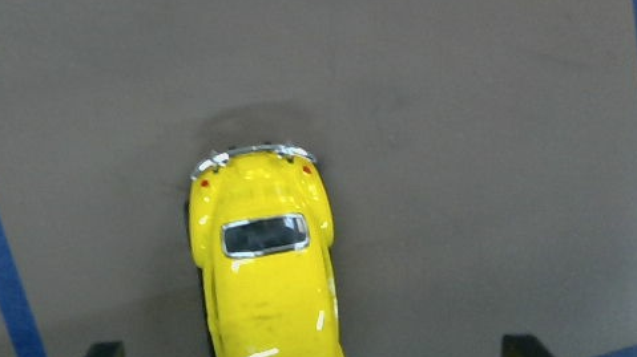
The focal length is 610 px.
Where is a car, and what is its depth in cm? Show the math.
Pixel: (258, 210)
Edge pixels: (203, 305), (334, 287)
Size in the image = √((334 - 203)² + (305 - 287)²) = 132 px
Actual size ≈ 4.1 cm
Depth = focal length × actual size / size in the image = 610 × 4.1 / 132 = 18.9 cm
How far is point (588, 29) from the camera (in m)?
0.212
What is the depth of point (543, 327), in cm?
23.2
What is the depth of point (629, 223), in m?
0.228
